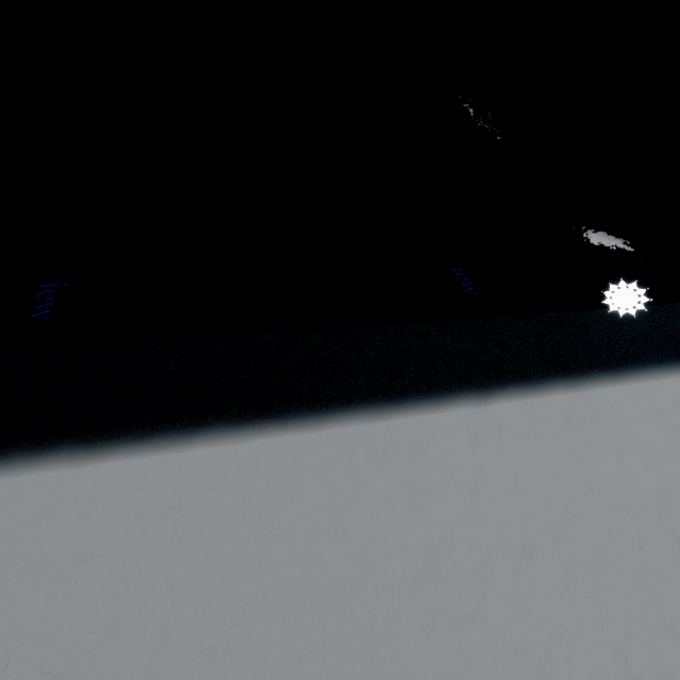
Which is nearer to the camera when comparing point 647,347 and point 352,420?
point 352,420

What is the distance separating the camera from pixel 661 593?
147 centimetres

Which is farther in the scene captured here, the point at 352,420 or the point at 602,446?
the point at 602,446

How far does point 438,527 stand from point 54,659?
1419 millimetres

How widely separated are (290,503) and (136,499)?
0.62 metres

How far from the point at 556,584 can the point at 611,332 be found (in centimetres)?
175

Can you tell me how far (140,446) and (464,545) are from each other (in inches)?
58.1

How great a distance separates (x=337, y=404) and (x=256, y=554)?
2.39ft

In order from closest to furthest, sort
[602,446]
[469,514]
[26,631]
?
[26,631] < [469,514] < [602,446]

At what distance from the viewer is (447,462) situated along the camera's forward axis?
5.46 ft

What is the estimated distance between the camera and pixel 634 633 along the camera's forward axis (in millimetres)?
1371

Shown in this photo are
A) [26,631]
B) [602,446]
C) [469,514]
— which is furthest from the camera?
[602,446]

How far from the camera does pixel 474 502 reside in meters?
1.57

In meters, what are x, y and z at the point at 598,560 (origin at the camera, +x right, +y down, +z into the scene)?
(1.14, 0.97, 1.50)

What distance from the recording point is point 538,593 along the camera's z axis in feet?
4.57

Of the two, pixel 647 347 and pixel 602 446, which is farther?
pixel 647 347

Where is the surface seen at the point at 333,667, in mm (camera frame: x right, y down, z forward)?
(-24, 1133, 1175)

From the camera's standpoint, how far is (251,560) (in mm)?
1314

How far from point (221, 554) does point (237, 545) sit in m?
0.06

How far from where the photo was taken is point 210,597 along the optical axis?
124 cm

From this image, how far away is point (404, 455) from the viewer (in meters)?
1.64

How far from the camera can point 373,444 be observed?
5.48 ft

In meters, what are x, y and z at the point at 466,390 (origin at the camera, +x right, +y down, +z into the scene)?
(0.71, 0.28, 1.91)
